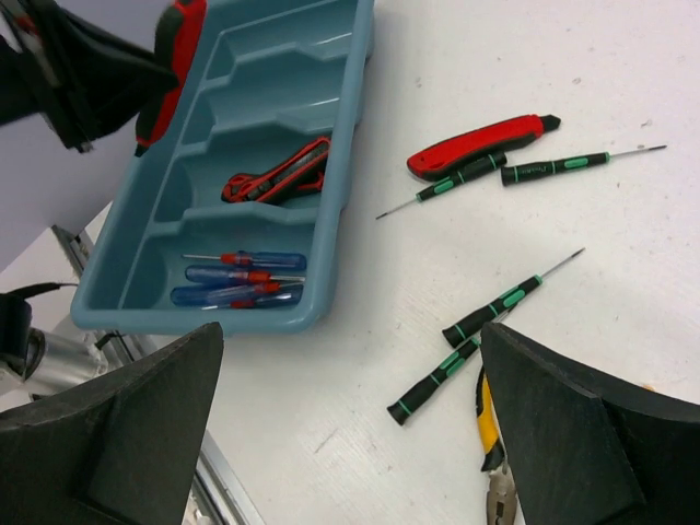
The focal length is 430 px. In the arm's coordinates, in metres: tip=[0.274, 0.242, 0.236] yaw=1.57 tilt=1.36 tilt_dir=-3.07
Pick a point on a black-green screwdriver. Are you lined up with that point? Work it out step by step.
Black-green screwdriver: pixel (536, 170)
Going straight down, the gripper lands at: (458, 431)
Error right in the image ≈ 0.108 m
Error up in the image ≈ 0.231 m
Image right, in the arm's axes = (cos(yaw), sin(yaw)) = (cos(1.57), sin(1.57)) = (0.001, 1.000)
Image up, in the arm's axes = (-sin(yaw), cos(yaw)) = (-1.000, 0.001)
Move = error right * image right + error up * image up = 0.108 * (0.001, 1.000) + 0.231 * (-1.000, 0.001) = (-0.231, 0.108) m
New position = tip + move = (0.274, 0.242) + (-0.231, 0.108) = (0.043, 0.350) m
Length of the move = sqrt((-0.231)^2 + 0.108^2) = 0.255 m
Lined up (within 0.02 m)? 0.255 >= 0.02, so no
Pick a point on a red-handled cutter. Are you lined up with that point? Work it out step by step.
Red-handled cutter: pixel (433, 163)
Going straight down, the gripper lands at: (458, 431)
Error right in the image ≈ 0.011 m (measured parallel to the ground, though from here the point appears left of the landing spot)
Error up in the image ≈ 0.262 m
Image right, in the arm's axes = (cos(yaw), sin(yaw)) = (cos(1.57), sin(1.57)) = (0.001, 1.000)
Image up, in the arm's axes = (-sin(yaw), cos(yaw)) = (-1.000, 0.001)
Move = error right * image right + error up * image up = 0.011 * (0.001, 1.000) + 0.262 * (-1.000, 0.001) = (-0.262, 0.011) m
New position = tip + move = (0.274, 0.242) + (-0.262, 0.011) = (0.012, 0.253) m
Length of the move = sqrt((-0.262)^2 + 0.011^2) = 0.262 m
Lined up (within 0.02 m)? 0.262 >= 0.02, so no
